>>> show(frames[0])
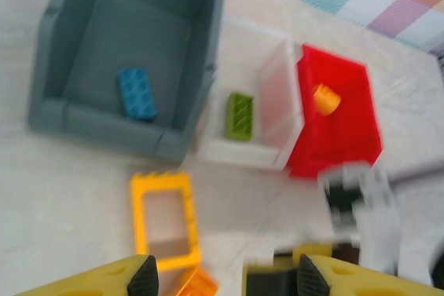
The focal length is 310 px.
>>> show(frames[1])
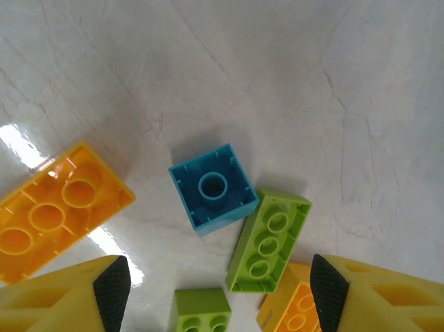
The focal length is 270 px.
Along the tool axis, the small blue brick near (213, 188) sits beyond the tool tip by 4.5 cm.
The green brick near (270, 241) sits 7.6 cm from the gripper's fingertips.
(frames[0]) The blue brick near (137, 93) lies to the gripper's left.
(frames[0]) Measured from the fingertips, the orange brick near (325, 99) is 43.2 cm away.
